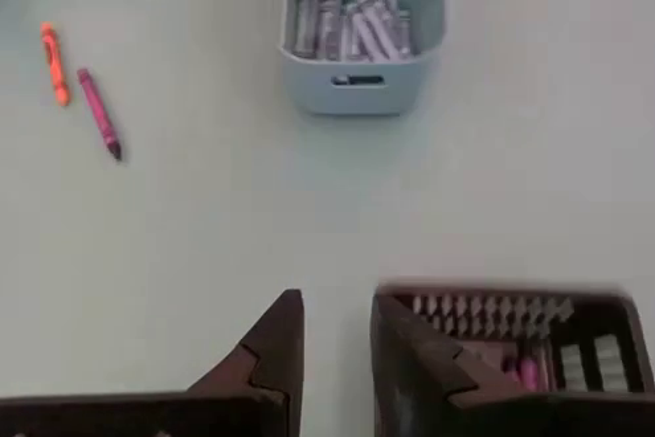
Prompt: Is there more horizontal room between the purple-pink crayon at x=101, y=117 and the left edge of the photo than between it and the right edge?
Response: no

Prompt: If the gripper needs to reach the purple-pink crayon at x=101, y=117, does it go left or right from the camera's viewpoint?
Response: left

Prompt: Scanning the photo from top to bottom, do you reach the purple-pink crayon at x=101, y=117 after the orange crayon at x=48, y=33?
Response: yes

